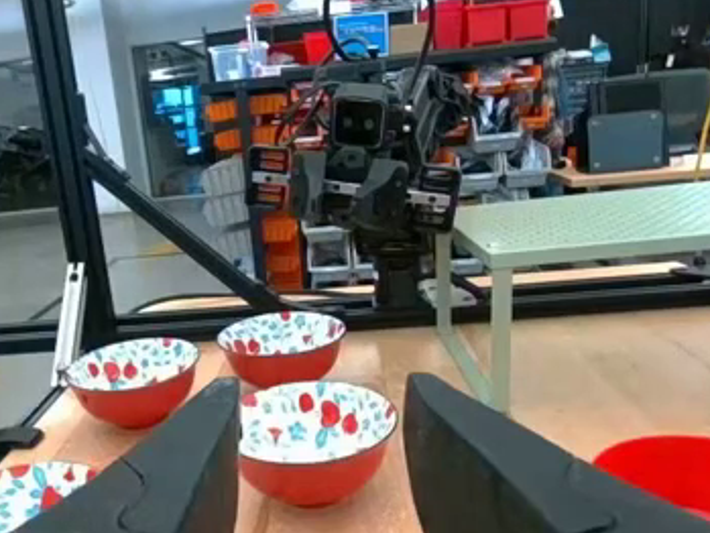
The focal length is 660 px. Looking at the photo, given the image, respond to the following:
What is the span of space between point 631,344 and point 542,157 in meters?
1.816

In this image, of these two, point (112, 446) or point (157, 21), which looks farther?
point (157, 21)

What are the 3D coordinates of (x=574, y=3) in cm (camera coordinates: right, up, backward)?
(131.6, 161.0, -431.2)

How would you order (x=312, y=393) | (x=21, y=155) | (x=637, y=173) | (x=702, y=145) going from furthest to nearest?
(x=637, y=173) > (x=702, y=145) > (x=21, y=155) > (x=312, y=393)

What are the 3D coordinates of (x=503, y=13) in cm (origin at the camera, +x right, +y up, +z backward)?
(48.0, 84.2, -231.0)

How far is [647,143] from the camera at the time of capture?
2.361 meters

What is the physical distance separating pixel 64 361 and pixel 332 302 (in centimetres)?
32.2

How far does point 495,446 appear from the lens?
8.0 cm

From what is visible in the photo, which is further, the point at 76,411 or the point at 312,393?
the point at 76,411

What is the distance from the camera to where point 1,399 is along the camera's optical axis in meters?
2.863

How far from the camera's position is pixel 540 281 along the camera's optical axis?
83.1 cm

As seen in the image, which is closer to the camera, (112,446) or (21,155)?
(112,446)

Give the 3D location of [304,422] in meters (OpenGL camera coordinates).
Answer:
(-0.039, -0.116, -0.484)

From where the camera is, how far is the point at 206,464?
70mm

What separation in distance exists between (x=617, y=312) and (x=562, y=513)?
2.477 ft

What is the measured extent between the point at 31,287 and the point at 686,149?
345.9cm

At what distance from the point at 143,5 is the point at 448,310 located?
466.1 centimetres

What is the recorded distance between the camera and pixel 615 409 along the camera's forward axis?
0.549 m

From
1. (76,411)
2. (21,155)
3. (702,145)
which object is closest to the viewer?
(76,411)

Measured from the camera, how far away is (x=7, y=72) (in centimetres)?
441.0

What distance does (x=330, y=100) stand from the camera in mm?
604

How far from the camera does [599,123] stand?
7.824 feet

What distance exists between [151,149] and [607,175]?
3409 millimetres
